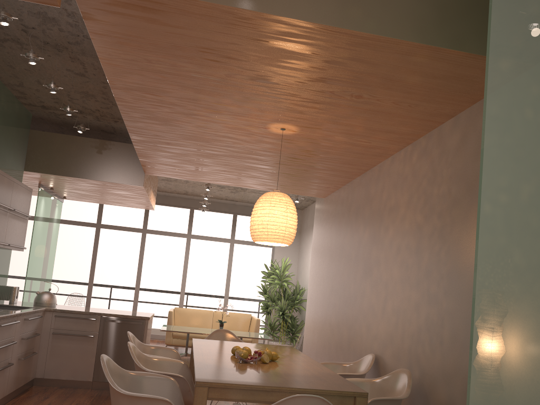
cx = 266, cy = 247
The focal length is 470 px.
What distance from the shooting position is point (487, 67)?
1.44 metres

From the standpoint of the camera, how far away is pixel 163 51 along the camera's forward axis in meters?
2.95

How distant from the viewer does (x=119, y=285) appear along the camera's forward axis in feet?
34.6

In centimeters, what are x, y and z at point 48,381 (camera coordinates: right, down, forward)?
(-254, 155, 542)

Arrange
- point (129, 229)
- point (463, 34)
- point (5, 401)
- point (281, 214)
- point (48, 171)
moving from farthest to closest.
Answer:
point (129, 229) → point (48, 171) → point (5, 401) → point (281, 214) → point (463, 34)

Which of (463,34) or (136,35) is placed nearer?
(463,34)

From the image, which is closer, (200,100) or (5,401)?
(200,100)

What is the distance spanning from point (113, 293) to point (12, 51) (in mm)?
6764

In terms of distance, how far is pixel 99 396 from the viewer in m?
5.21

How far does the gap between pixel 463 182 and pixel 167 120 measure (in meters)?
2.55

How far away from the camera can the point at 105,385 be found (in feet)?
18.1

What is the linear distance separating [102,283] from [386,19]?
9.28 meters

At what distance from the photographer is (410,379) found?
11.4 ft

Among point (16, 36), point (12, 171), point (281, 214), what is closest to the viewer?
point (281, 214)

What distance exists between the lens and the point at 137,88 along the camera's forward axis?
356 cm

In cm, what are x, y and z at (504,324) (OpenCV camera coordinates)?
(70, 23, 137)

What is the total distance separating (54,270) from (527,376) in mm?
10503

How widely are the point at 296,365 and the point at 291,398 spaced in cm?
122

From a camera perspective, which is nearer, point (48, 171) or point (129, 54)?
point (129, 54)

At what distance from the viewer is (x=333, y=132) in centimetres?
410

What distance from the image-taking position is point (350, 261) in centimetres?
541

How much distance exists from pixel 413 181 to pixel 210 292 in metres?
7.46

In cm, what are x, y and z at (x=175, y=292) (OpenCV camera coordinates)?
(-209, 104, 1073)
